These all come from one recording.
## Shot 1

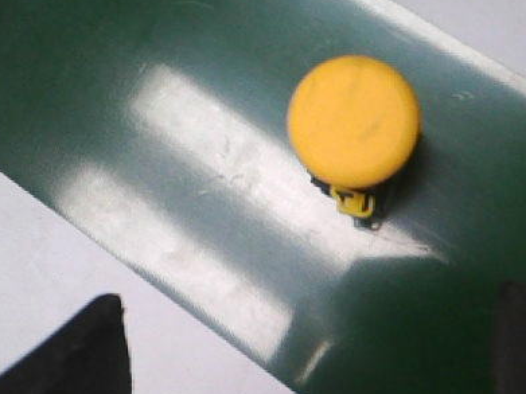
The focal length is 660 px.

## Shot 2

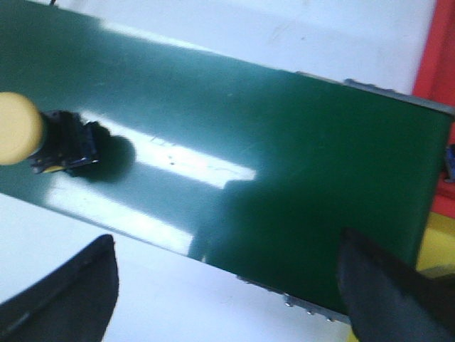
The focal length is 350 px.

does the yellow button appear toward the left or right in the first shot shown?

right

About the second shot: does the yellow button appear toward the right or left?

left

